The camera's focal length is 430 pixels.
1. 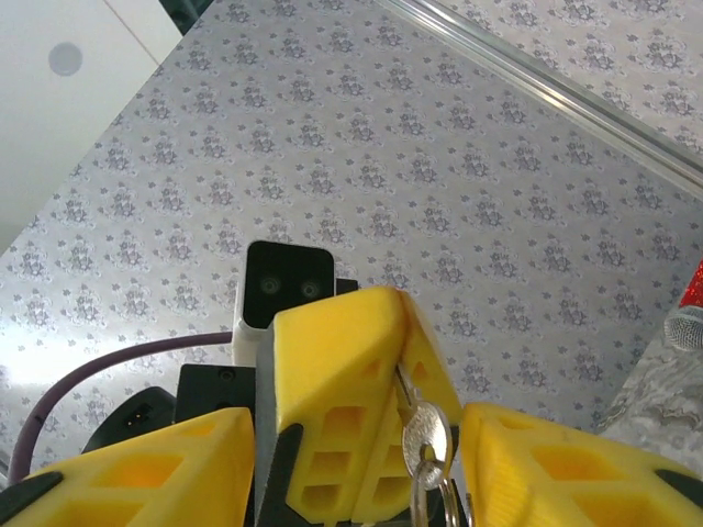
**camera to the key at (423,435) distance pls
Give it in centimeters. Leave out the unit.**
8.9

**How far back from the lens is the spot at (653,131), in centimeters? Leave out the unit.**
68.1

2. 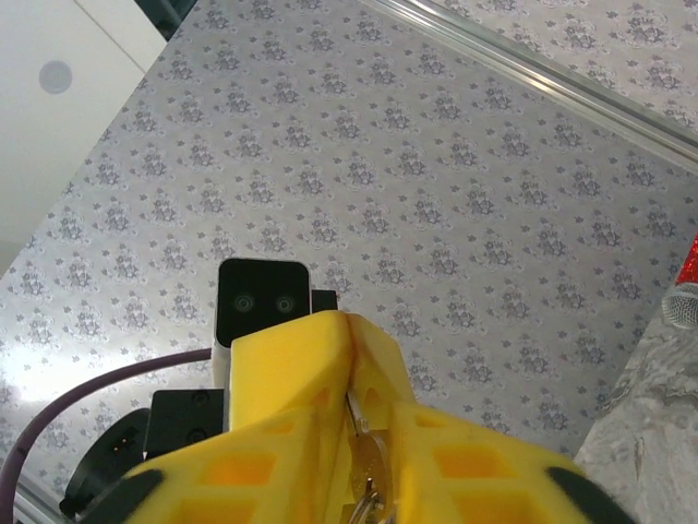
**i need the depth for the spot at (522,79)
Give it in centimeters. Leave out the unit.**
71.8

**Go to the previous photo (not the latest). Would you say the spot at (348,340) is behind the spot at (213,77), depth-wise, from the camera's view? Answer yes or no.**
No

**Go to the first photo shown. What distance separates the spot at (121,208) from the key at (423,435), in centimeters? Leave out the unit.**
78.7

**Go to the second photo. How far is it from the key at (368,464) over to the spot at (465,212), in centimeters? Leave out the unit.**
64.0

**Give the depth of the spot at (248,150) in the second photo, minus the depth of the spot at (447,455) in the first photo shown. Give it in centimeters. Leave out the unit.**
66.1

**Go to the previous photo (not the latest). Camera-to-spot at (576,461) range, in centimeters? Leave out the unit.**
7.2

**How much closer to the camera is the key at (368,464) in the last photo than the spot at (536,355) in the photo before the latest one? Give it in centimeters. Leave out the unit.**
56.6

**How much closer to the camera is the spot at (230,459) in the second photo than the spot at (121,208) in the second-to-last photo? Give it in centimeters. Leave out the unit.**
67.1

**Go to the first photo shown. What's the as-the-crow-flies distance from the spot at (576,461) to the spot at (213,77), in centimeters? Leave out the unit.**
85.0

